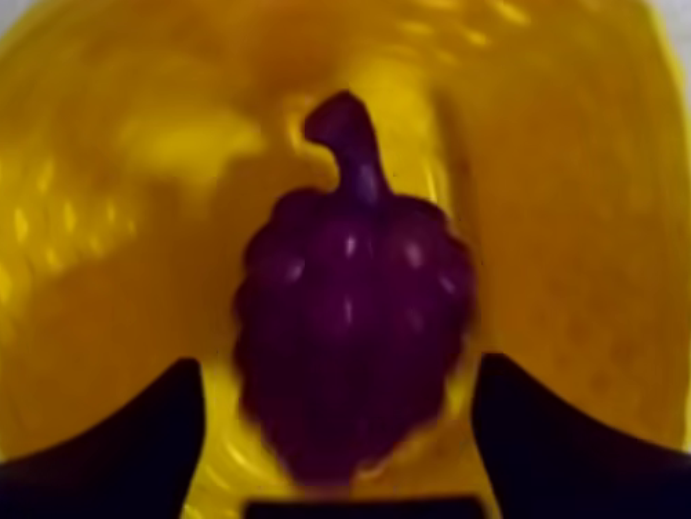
The scene depth at the spot at pixel [42, 403] is 14 centimeters.
The scene depth at the spot at pixel [269, 469] is 24 centimeters.
The scene depth at the spot at pixel [240, 144] is 21 centimeters.
The scene depth at the spot at pixel [208, 267] is 22 centimeters.
The scene depth at the spot at pixel [175, 119] is 20 centimeters.
The scene depth at the spot at pixel [6, 424] is 12 centimeters.
Relative to the camera, the spot at pixel [219, 283] sits at a depth of 22 centimeters.
The spot at pixel [6, 424] and the spot at pixel [42, 403] are 2 centimeters apart.
